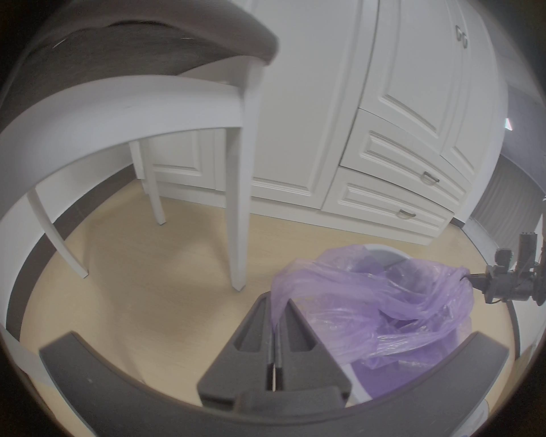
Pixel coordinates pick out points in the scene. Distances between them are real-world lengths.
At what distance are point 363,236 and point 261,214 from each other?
1.520 ft

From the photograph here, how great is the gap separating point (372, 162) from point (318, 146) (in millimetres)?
189

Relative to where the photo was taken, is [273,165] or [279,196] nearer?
[273,165]

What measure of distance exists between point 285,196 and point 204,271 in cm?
35.4

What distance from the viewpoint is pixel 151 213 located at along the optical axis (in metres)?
0.49

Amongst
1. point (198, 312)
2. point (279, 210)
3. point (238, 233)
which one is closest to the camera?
point (238, 233)

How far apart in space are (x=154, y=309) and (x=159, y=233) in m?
0.27

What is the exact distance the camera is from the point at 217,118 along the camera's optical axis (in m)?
0.10

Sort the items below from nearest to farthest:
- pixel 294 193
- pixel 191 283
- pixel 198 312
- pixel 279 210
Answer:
1. pixel 198 312
2. pixel 191 283
3. pixel 294 193
4. pixel 279 210

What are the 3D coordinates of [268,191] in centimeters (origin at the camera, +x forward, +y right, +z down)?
(51.2, -1.3, -9.8)

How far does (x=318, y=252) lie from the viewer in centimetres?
48.8

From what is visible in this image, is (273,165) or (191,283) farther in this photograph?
(273,165)

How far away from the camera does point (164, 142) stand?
0.41 meters

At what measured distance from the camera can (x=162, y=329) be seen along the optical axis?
222 millimetres

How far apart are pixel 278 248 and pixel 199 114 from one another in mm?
432

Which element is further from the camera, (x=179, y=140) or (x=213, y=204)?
(x=213, y=204)

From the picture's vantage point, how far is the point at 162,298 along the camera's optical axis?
274 mm

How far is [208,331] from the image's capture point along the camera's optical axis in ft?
0.81

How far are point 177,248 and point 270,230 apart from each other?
1.040 ft

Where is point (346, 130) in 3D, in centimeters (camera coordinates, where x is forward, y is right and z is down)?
(36.0, 21.6, -25.7)

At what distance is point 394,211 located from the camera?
1.665 feet

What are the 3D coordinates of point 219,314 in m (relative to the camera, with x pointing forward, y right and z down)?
(0.284, -0.119, 0.213)

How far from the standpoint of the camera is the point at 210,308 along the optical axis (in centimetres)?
28.8
